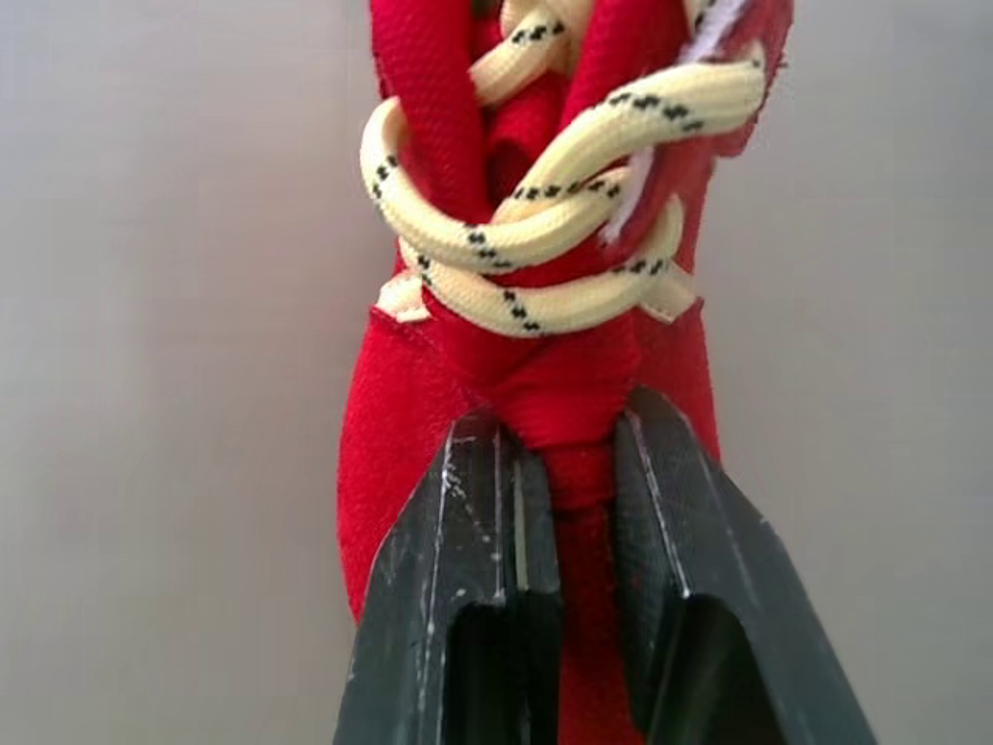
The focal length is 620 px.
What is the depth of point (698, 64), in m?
0.062
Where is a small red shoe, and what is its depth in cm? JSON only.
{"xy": [546, 135], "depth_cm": 6.9}
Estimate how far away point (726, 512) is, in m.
0.065
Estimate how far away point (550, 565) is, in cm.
6.2
